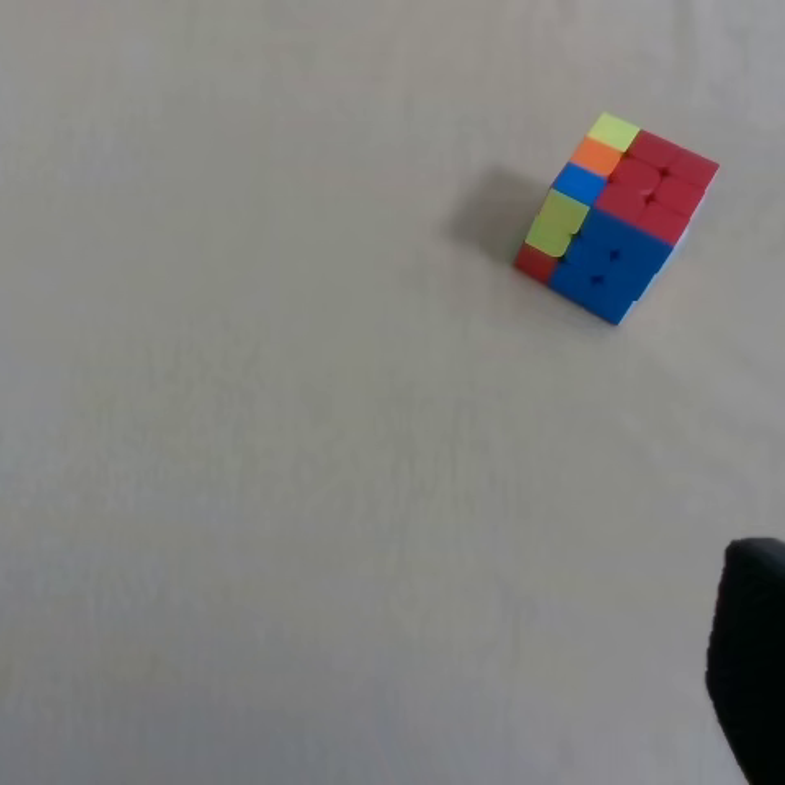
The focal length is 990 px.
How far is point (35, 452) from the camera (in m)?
0.401
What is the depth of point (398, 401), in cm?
42.4
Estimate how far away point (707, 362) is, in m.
0.442
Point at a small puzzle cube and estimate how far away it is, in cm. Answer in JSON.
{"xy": [614, 219], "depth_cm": 39.7}
